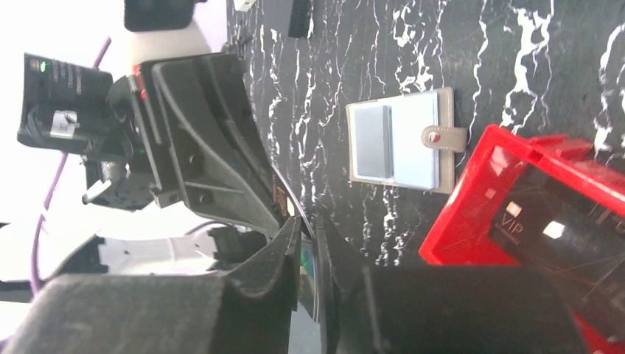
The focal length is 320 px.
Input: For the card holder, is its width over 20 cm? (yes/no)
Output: no
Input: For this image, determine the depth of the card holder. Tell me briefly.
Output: About 34.0 cm.
